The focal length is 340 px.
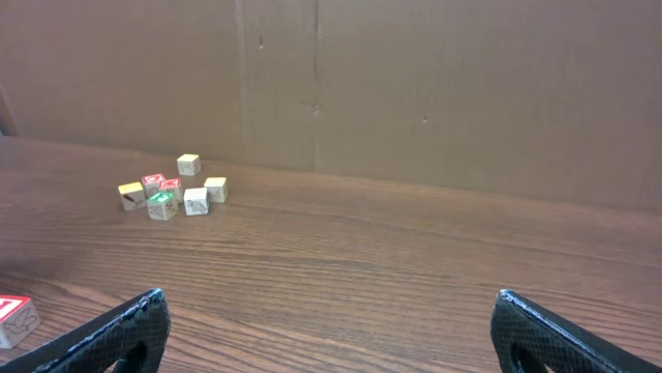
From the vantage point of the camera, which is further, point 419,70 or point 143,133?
point 143,133

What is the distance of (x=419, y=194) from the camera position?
1.891 ft

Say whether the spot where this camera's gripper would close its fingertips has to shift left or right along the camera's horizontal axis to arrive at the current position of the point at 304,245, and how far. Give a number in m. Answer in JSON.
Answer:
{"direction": "left", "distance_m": 0.030}

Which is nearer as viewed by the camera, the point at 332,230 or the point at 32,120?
the point at 332,230

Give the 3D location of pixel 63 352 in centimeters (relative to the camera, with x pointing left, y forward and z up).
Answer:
(4.8, 6.0, -3.0)

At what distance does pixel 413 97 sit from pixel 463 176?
0.17 meters

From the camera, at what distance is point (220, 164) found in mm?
674

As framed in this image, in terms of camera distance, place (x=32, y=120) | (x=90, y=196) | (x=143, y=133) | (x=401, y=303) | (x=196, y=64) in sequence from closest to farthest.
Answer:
(x=401, y=303) → (x=90, y=196) → (x=196, y=64) → (x=143, y=133) → (x=32, y=120)

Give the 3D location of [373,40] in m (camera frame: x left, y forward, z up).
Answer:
(-0.074, 0.537, 0.231)

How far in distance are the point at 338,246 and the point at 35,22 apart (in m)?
0.79

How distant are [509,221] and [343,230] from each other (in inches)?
9.95

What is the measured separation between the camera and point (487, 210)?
1.738 ft

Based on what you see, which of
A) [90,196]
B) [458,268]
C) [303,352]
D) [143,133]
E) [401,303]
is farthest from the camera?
[143,133]

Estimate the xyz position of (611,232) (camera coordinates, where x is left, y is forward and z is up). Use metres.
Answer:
(-0.412, 0.482, -0.069)

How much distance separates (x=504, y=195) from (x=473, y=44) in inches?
10.17

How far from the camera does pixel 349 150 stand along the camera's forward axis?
0.62 metres

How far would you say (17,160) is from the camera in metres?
0.67

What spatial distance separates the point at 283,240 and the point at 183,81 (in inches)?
16.06

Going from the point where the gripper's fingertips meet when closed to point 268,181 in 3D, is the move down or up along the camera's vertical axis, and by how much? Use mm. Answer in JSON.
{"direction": "up", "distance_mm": 41}

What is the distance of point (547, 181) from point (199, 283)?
1.830 ft

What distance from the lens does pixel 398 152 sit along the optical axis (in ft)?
1.97

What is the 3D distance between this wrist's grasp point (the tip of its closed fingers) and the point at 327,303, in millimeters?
264

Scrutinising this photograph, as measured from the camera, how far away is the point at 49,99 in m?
0.76

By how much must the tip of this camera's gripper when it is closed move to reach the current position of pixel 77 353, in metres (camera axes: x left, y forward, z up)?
(0.046, -0.033, 0.004)

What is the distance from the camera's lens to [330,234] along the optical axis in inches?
17.98

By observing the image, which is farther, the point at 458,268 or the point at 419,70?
the point at 419,70

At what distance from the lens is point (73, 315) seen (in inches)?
12.62
